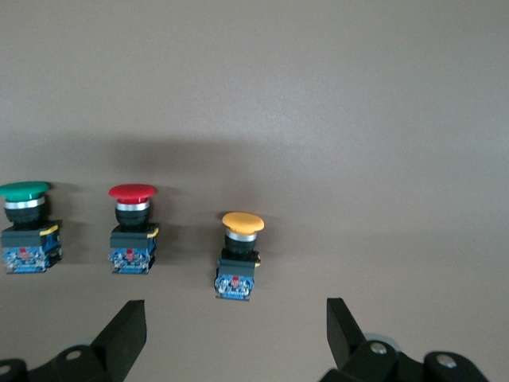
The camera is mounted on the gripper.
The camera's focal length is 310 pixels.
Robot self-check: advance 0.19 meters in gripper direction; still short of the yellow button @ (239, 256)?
no
